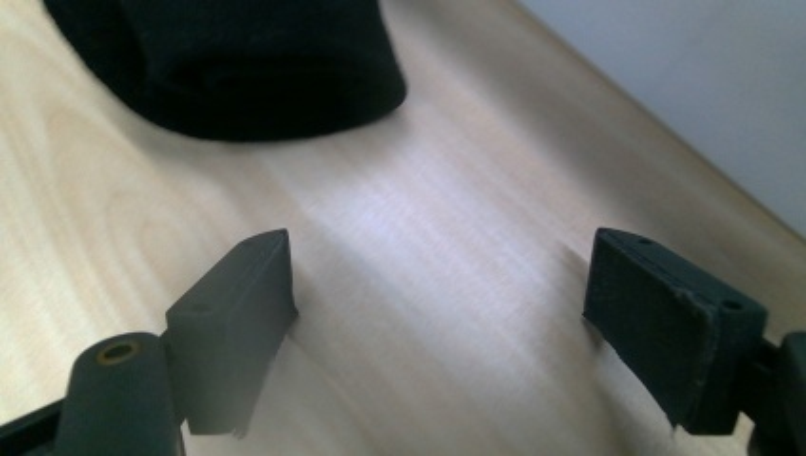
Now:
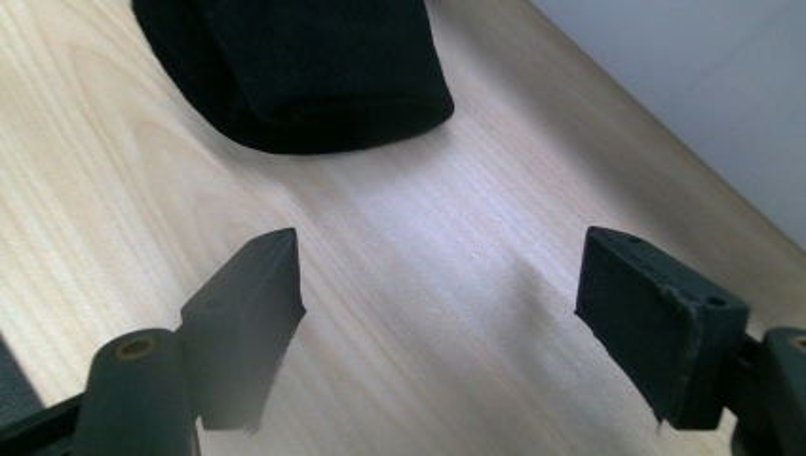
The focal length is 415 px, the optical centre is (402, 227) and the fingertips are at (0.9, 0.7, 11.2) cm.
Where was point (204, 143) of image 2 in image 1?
[124, 131]
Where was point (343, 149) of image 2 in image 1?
[282, 136]
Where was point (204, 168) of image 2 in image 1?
[122, 159]
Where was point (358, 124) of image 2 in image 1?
[294, 103]
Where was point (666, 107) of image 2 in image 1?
[648, 89]
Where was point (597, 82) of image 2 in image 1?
[572, 68]
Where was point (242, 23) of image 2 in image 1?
out of view
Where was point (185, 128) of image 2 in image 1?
[104, 114]
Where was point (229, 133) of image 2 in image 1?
[148, 115]
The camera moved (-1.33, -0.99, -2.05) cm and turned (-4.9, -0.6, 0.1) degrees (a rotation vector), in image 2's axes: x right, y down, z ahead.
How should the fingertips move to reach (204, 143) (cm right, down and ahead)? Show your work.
In image 1: (124, 131)
Lens distortion: small
With the camera's turn undone = (124, 131) rotated by (4.9, 0.6, -0.1) degrees = (124, 94)
Shift in x = 124 - 204 = -80 px
Pixels from centre = 124 - 402 = -278 px
Depth = (focal length × move right - pixels from centre × move ahead) / shift = (415 × (-1.33) - (-278) × (-2.05)) / (-80) = (-551.95 - 569.9) / (-80) = -1121.85 / (-80) = 14.0 cm
Right of the camera = (x - centre x) × depth / focal length = (204 - 402) × 14.0 / 415 = -6.7 cm
Down from the camera = (y - centre y) × depth / focal length = (143 - 227) × 14.0 / 415 = -2.8 cm
From the fingertips = (right, down, depth) - fingertips = (-6.7, -2.8, 14.0) - (0.9, 0.7, 11.2) = (-7.6, -3.5, 2.8) cm
Is that point where the fingertips would close? no
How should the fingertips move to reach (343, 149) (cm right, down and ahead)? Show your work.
In image 1: (282, 136)
Lens distortion: small
With the camera's turn undone = (282, 136) rotated by (4.9, 0.6, -0.1) degrees = (284, 99)
Shift in x = 284 - 343 = -59 px
Pixels from centre = 284 - 402 = -118 px
Depth = (focal length × move right - pixels from centre × move ahead) / shift = (415 × (-1.33) - (-118) × (-2.05)) / (-59) = (-551.95 - 241.9) / (-59) = -793.85 / (-59) = 13.5 cm
Right of the camera = (x - centre x) × depth / focal length = (343 - 402) × 13.5 / 415 = -1.9 cm
Down from the camera = (y - centre y) × depth / focal length = (149 - 227) × 13.5 / 415 = -2.5 cm
From the fingertips = (right, down, depth) - fingertips = (-1.9, -2.5, 13.5) - (0.9, 0.7, 11.2) = (-2.8, -3.2, 2.3) cm
Is that point where the fingertips would close? no
